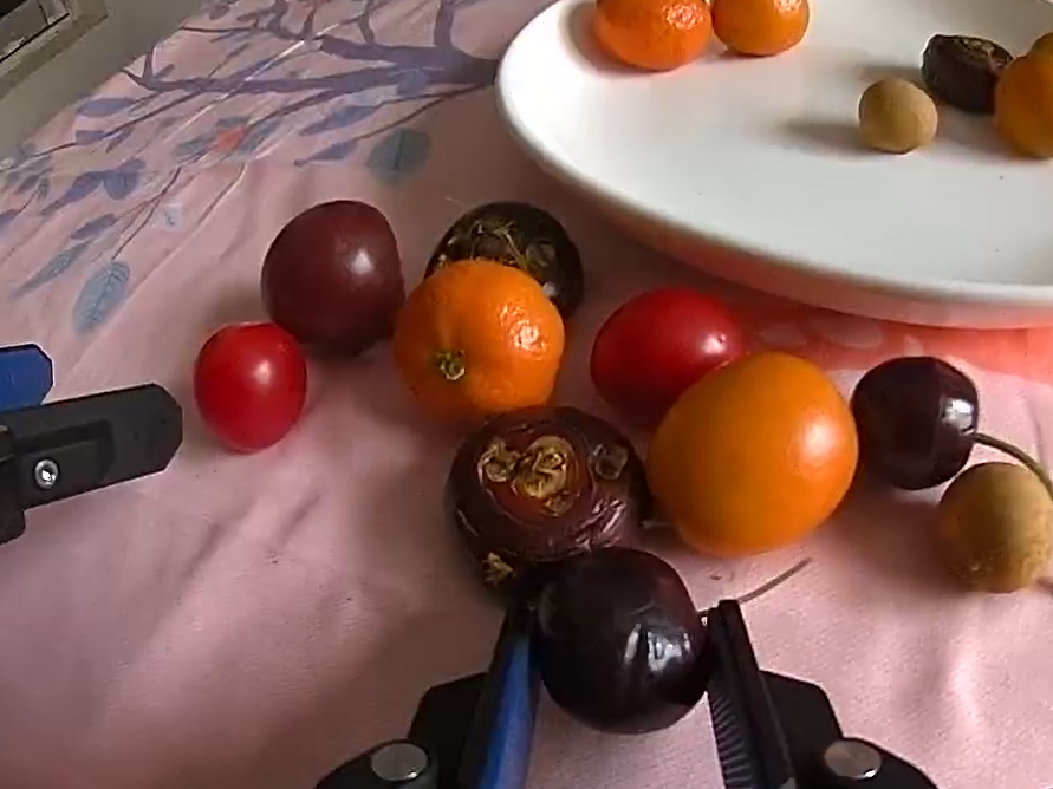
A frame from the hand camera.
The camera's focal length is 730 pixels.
[request] When the white plate seen at (740,168) is dragged toward the photo's centre, which side of it leads, right or left?
[reply] left
[request] Which direction, right or left, is a sideways-moving arm going if it passes over the dark fruit seen at (615,620) before the dark cherry seen at (917,408)?
[reply] right
[request] Seen from the camera, which direction should I sweep my arm to get from the dark cherry seen at (917,408) over to the dark fruit seen at (615,620): left or right?
[reply] left
[request] Suppose the image is cut down the middle and the two halves trade places. Would the part of the white plate seen at (740,168) then sit in the left-hand half?
[reply] yes
